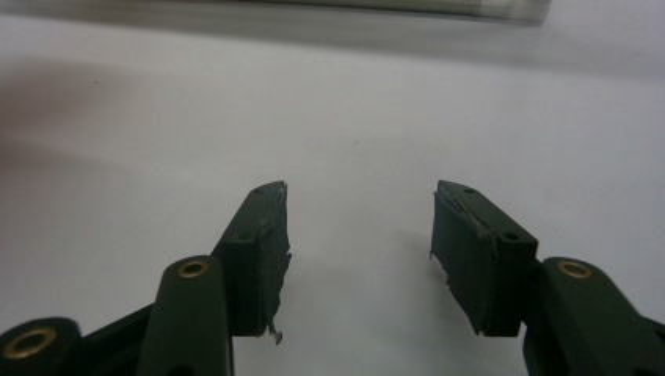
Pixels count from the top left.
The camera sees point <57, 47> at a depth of 9.6 inches.
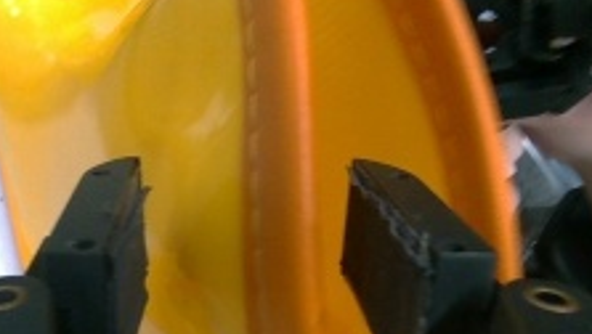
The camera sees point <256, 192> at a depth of 3.8 inches.
